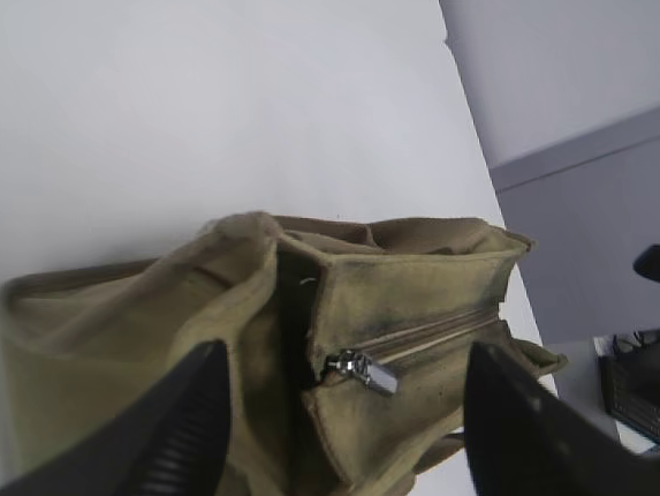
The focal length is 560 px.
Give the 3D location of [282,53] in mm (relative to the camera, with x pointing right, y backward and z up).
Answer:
(-32, -386, 133)

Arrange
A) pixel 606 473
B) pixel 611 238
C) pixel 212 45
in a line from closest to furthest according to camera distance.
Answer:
1. pixel 606 473
2. pixel 212 45
3. pixel 611 238

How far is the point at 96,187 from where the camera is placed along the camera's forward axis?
277mm

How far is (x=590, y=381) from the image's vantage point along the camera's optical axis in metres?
1.17

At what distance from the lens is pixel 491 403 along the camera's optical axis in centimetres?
10.3

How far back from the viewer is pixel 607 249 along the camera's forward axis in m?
0.97

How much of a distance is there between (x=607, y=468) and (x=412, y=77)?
495mm

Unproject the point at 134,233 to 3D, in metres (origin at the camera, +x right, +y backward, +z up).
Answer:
(-0.098, -0.286, 0.007)

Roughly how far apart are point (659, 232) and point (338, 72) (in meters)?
0.72

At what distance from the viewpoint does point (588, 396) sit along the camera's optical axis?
3.791ft

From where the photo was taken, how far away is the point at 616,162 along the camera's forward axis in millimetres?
920

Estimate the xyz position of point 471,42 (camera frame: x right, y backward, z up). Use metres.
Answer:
(0.177, -0.702, 0.257)

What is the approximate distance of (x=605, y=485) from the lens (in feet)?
0.23

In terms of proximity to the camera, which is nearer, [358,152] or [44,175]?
[44,175]

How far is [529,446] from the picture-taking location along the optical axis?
87mm

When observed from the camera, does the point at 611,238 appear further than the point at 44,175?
Yes

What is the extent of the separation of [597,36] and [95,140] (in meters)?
0.56

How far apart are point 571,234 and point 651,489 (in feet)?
3.33

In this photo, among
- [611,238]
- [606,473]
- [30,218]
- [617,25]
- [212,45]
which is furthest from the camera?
[611,238]

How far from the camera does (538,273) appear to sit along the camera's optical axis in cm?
106.6

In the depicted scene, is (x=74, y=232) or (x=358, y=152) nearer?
(x=74, y=232)

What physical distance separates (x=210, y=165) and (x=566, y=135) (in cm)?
50.2
